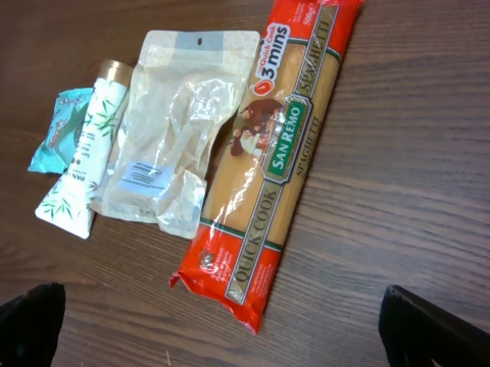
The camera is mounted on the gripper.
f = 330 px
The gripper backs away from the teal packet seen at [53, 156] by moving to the right.
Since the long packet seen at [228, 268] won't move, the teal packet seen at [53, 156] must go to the right in the image to meet it.
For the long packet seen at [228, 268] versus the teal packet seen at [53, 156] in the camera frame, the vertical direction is down.
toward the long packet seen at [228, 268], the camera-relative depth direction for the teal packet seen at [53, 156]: closer
